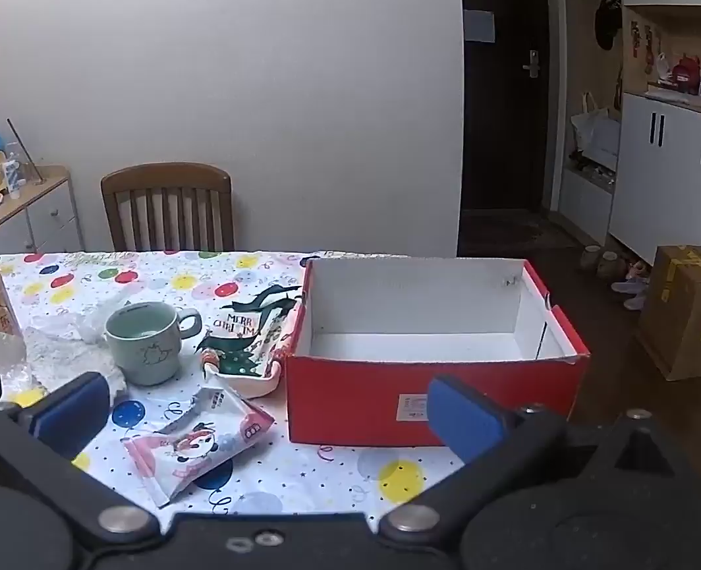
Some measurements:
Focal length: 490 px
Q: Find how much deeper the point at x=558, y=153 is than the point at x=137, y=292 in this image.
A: 224 centimeters
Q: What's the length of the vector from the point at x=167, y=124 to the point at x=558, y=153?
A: 255 centimeters
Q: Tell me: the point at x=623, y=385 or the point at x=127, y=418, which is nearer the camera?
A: The point at x=127, y=418
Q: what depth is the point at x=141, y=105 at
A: 134 centimeters
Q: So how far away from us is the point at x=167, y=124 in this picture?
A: 137 centimeters
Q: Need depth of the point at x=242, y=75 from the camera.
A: 134 centimeters
